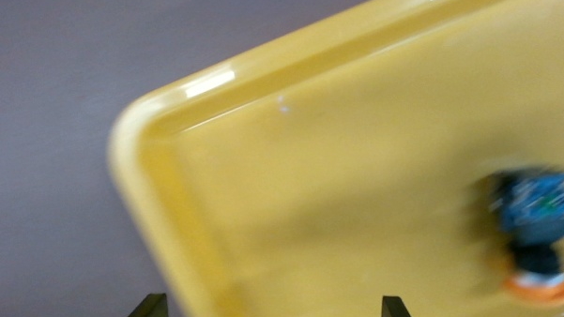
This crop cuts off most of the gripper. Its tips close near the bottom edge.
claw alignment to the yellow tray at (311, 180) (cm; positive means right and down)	+2, -5
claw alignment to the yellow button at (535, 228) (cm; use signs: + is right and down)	+15, -2
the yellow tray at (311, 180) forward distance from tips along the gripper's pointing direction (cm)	7
